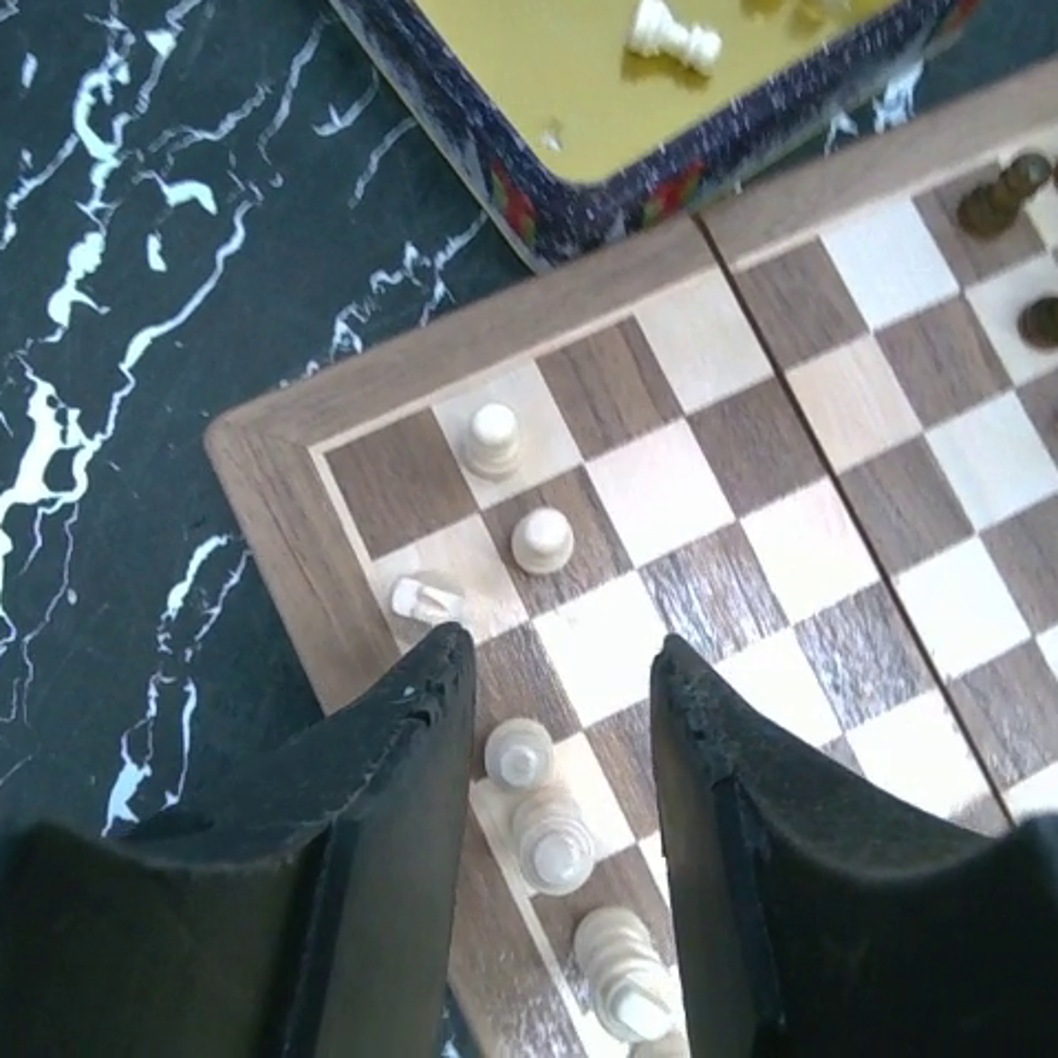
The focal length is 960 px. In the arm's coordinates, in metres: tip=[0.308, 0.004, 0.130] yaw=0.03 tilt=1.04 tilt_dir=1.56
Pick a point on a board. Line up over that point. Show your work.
Board: at (774, 386)
Going straight down, the gripper lands at: (536, 667)
Offset right in the image ≈ 0.062 m
Offset up in the image ≈ 0.075 m
Image right, in the arm's axes = (cos(yaw), sin(yaw)) = (cos(0.03), sin(0.03)) = (1.000, 0.030)
Image up, in the arm's axes = (-sin(yaw), cos(yaw)) = (-0.030, 1.000)
Move = offset right × image right + offset up × image up = 0.062 × (1.000, 0.030) + 0.075 × (-0.030, 1.000) = (0.060, 0.077) m
Goal = tip + move = (0.308, 0.004) + (0.060, 0.077) = (0.368, 0.081) m
Distance to move = √(0.060² + 0.077²) = 0.098 m
Already lined up (within 0.02 m)? 0.098 ≥ 0.02, so no
